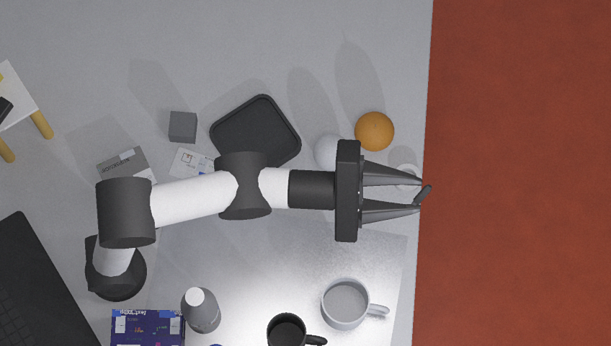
Between the block @ (182, 127) and the mug @ (290, 331), the distance is 0.41 m.
The bottle @ (200, 310) has a depth from the camera of 2.10 m.
The actual distance between the bottle @ (200, 310) and the spot at pixel (262, 241) is close to 0.25 m.
In this image, the depth of the block @ (182, 127) is roughly 2.32 m.
From the viewpoint of this photo, the mug @ (290, 331) is 2.27 m away.
The depth at the spot at pixel (429, 151) is 3.01 m.
The depth of the spot at pixel (322, 109) is 2.38 m.
